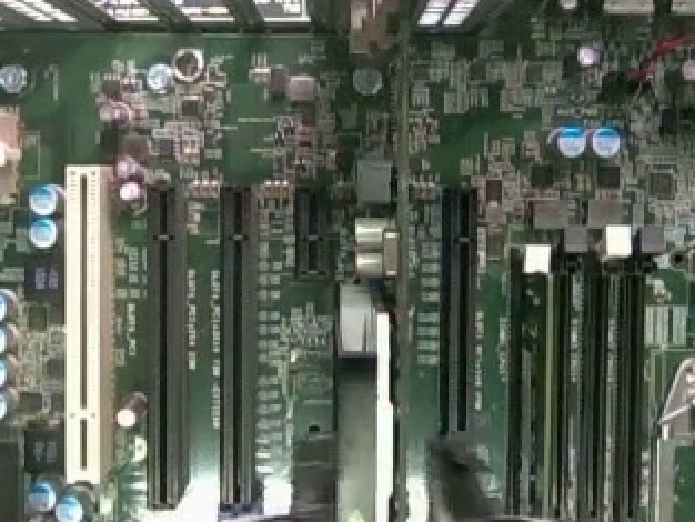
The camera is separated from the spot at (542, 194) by 24.6 cm.
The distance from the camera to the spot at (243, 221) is 24.2 cm.
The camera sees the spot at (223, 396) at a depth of 25.1 cm.
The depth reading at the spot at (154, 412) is 24.8 cm.
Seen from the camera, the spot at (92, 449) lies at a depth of 24.0 cm.
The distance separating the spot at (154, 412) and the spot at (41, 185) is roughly 7.1 cm.
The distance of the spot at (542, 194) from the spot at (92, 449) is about 14.3 cm.
